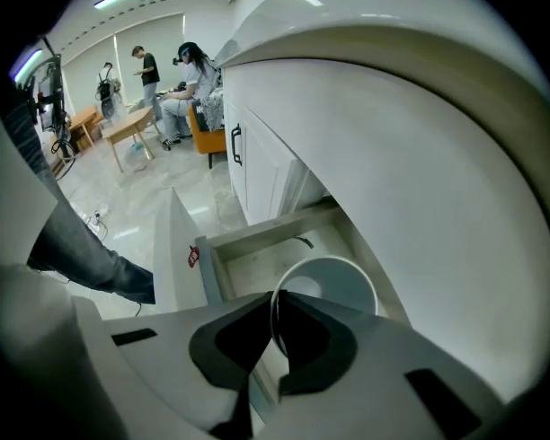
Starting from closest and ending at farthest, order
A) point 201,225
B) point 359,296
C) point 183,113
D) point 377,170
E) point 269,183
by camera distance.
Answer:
1. point 377,170
2. point 359,296
3. point 269,183
4. point 201,225
5. point 183,113

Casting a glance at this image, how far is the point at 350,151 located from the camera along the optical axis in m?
0.076

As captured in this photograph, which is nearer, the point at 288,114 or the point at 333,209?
the point at 288,114

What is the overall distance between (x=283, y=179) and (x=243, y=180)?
1.055 feet

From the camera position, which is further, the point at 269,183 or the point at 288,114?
the point at 269,183

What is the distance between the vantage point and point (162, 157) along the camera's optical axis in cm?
113.0

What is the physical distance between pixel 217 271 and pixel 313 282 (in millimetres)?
100

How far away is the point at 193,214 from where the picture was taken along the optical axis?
2.701 ft

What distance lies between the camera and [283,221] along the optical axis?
176mm

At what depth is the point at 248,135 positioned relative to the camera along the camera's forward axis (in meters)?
0.275

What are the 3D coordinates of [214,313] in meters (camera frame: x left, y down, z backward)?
(0.034, 0.053, -0.063)

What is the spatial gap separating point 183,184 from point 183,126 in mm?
925

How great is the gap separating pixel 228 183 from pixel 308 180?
0.956 meters

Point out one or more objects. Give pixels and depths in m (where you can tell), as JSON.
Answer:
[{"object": "white bowl", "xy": [331, 282], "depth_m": 0.122}, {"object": "open drawer", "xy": [252, 250], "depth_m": 0.201}, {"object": "black handle", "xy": [235, 143]}]

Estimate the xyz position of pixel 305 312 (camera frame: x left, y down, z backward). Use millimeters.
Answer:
(-18, 54, -69)

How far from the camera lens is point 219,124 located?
2.634 feet

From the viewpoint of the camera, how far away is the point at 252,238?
170mm

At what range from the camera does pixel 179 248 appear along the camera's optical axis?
3.43 inches
